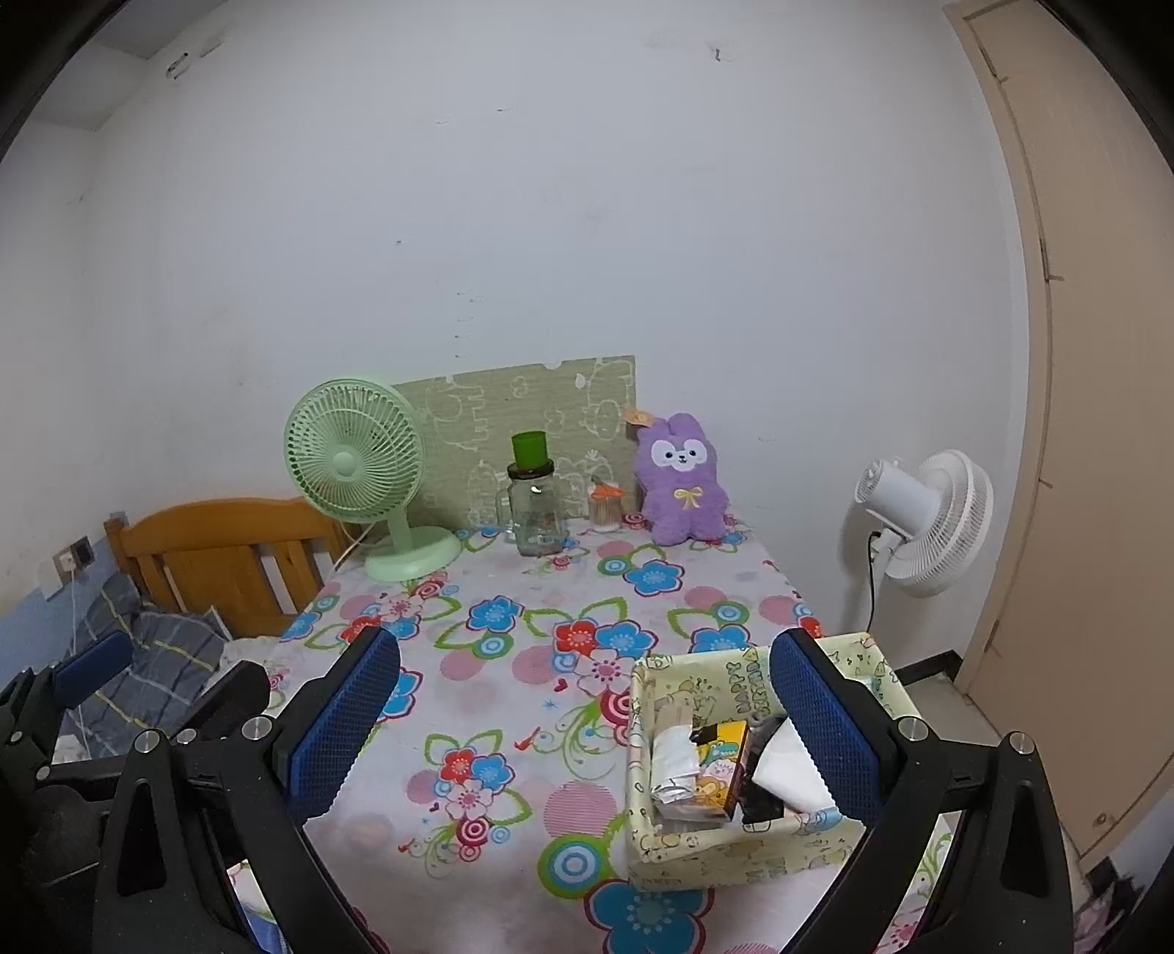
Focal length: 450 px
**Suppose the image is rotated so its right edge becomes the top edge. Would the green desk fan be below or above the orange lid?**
Below

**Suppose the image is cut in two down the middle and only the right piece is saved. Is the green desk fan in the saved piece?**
No

